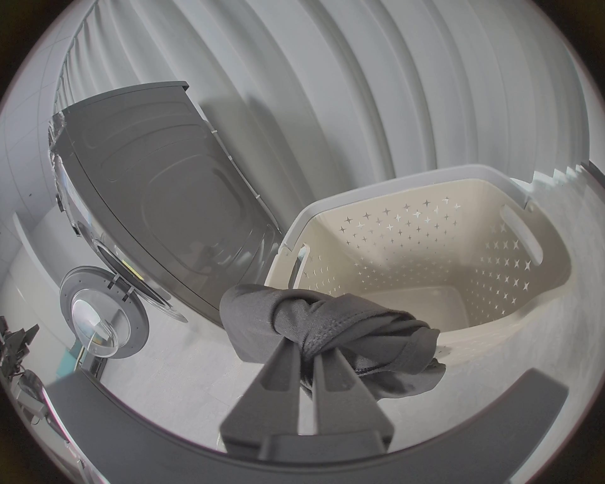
Operator: Find which of pixel (327,190) and the laundry basket near (403,239) lies farther from the camera.
Robot: pixel (327,190)
Operator: Is distance camera to pixel (388,118) smaller than 100 cm?
Robot: yes
Operator: How far away does pixel (394,182) sit from the point where this was shot? Answer in cm. No need to be exact.
Robot: about 27 cm
Operator: Find the distance between pixel (198,158) and the camera. Answer in cm. No need to be exact.
Robot: about 35 cm
Operator: Depth to pixel (434,122), please. Answer in cm. No need to be exact.
Robot: about 38 cm
Operator: How far does the laundry basket near (403,239) sit from pixel (327,190)? Answer in cm. No need to be exact.
Robot: about 39 cm
Operator: How far is pixel (282,177) from me, looking through this camera? Answer in cm. No need to be exact.
Robot: about 67 cm
Operator: Give the depth of pixel (288,154) relative to the camera. Answer in cm. No need to be exact.
Robot: about 56 cm
